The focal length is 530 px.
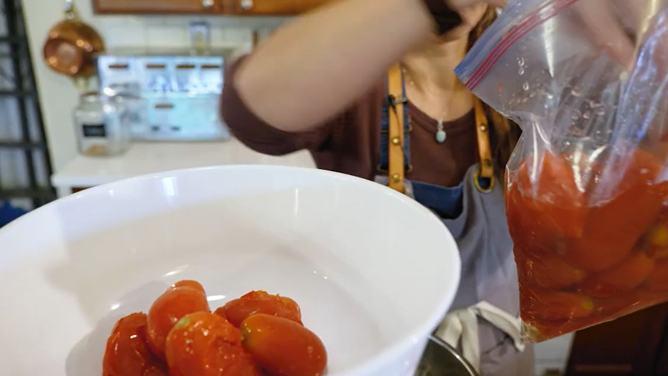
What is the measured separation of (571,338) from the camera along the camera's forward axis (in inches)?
55.5

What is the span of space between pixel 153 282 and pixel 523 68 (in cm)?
26

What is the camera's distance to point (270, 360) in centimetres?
25

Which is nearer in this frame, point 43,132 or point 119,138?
point 119,138

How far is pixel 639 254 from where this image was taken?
0.92 feet

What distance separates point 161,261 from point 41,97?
1730 mm

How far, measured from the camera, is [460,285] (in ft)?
2.41

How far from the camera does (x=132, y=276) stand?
1.09ft

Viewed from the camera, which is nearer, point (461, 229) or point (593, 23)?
point (593, 23)

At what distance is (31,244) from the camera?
0.29 meters

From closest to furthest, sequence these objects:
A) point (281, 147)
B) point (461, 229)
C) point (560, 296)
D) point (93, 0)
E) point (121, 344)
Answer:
point (121, 344), point (560, 296), point (281, 147), point (461, 229), point (93, 0)

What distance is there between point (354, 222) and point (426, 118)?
1.43ft

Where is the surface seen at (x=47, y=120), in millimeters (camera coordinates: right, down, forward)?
(-997, -235, 1814)

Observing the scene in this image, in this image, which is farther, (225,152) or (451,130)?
(225,152)

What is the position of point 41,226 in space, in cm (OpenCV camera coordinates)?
(-17, 2, 30)

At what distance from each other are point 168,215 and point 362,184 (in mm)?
129

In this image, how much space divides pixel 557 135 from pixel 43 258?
305 mm

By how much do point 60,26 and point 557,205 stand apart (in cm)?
173

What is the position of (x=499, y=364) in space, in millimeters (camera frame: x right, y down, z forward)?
(228, 243, 727)

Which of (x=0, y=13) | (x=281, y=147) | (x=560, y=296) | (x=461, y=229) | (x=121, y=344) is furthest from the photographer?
(x=0, y=13)

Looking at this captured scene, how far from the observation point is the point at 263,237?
361 mm

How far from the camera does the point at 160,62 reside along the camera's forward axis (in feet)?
4.73

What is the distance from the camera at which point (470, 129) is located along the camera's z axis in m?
0.75
